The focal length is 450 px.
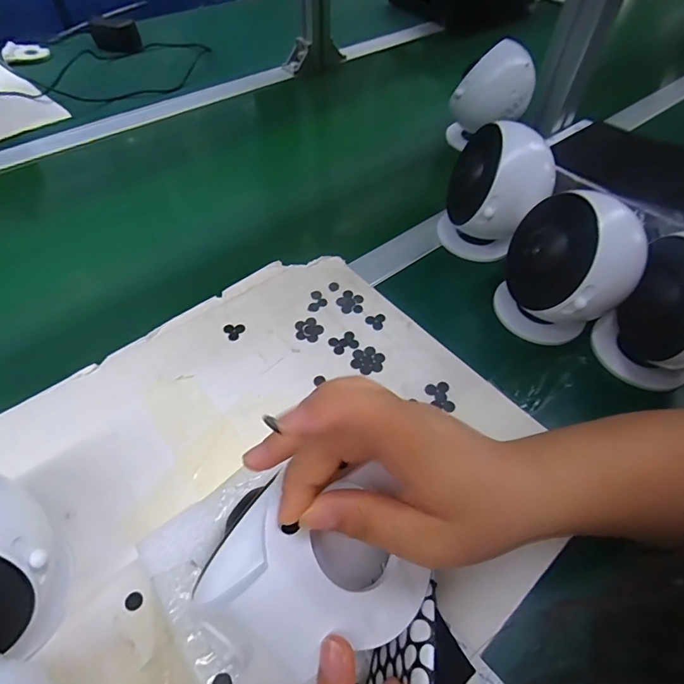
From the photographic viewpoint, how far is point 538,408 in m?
0.371

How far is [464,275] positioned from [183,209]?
0.952m

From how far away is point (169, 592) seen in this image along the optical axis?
0.833ft

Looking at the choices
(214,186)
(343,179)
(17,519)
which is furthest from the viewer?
(214,186)

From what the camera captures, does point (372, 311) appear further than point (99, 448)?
Yes

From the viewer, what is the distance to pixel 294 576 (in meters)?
0.177

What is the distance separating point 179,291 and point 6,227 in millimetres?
411

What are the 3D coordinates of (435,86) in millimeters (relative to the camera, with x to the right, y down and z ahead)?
(229, -625, 1096)

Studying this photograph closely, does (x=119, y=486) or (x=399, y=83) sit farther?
(x=399, y=83)

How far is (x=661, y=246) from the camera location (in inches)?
13.76

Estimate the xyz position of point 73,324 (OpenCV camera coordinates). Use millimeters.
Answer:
(-706, -46, 1176)

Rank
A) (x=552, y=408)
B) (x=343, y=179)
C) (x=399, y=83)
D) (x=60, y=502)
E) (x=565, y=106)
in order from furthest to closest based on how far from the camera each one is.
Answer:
(x=399, y=83)
(x=343, y=179)
(x=565, y=106)
(x=552, y=408)
(x=60, y=502)

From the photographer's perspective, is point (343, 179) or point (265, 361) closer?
point (265, 361)

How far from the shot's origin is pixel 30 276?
106.8 cm

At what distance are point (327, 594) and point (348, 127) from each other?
0.823 m

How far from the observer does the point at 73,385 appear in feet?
1.210

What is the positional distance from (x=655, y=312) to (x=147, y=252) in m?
1.146

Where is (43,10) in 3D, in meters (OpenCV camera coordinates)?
(-0.579, -0.644, 0.868)

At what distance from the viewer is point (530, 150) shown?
1.324ft

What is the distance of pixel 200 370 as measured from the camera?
385 millimetres

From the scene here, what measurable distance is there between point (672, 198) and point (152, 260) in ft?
3.681

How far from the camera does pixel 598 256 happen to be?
33.9 centimetres

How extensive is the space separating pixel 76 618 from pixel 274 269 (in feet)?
1.047
